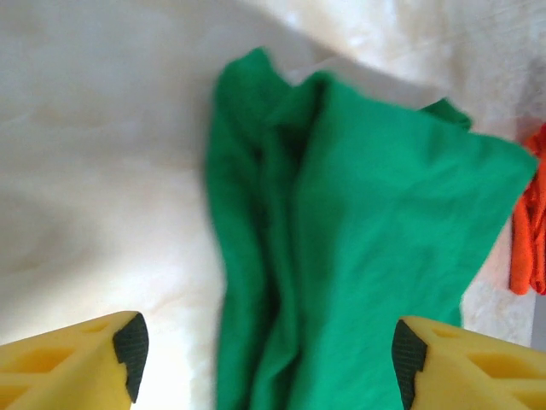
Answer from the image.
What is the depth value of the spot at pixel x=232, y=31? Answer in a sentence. The spot at pixel x=232, y=31 sits 13.5 centimetres from the camera.
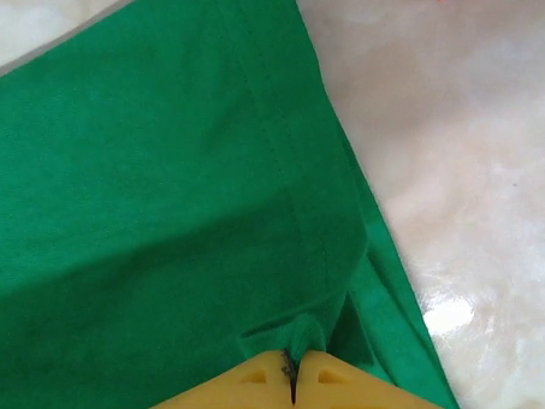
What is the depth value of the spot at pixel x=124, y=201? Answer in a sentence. The spot at pixel x=124, y=201 sits 14.7 centimetres from the camera.
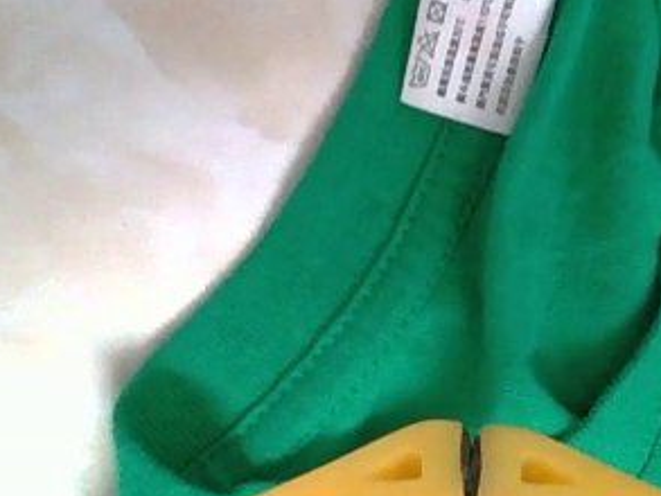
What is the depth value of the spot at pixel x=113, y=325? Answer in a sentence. The spot at pixel x=113, y=325 sits 13.9 centimetres from the camera.
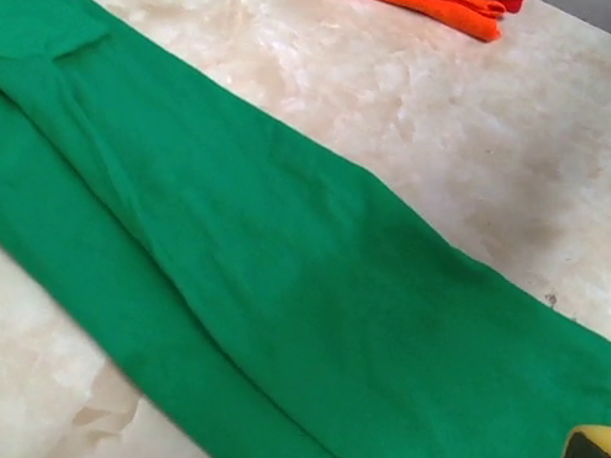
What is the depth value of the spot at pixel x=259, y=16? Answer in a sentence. The spot at pixel x=259, y=16 sits 47.7 centimetres from the camera.
